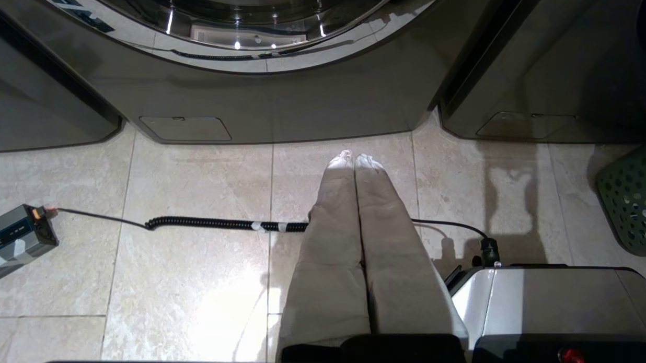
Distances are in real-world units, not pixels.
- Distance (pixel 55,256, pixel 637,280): 1.07 metres
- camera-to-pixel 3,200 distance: 0.78 metres
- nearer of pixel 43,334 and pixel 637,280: pixel 637,280
